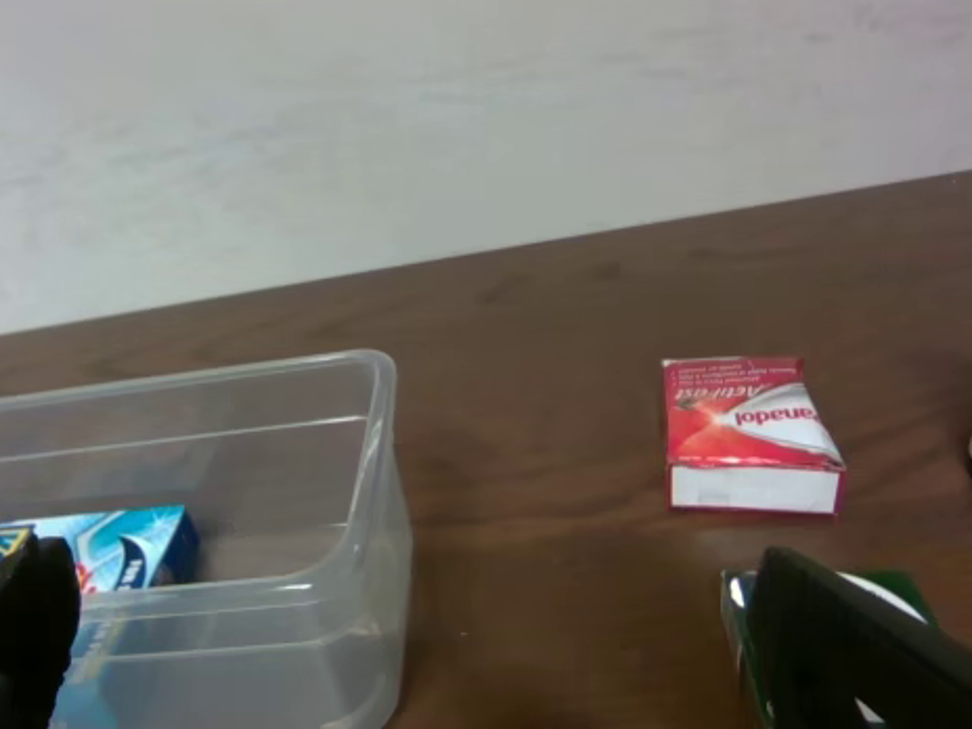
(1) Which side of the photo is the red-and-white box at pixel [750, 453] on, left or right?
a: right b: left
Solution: a
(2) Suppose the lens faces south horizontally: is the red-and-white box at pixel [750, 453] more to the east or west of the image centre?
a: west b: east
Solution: a
